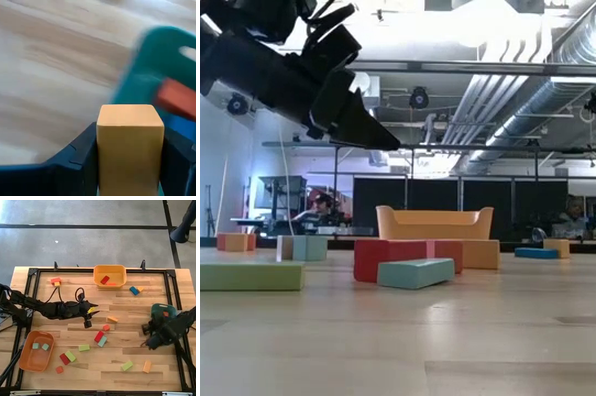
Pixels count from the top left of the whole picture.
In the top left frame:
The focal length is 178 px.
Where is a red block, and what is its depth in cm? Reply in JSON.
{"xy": [183, 101], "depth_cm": 20.8}
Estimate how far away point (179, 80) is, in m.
0.22
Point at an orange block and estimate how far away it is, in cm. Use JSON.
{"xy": [130, 147], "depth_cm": 7.7}
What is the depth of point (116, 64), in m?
0.24
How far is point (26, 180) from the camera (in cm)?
3.6
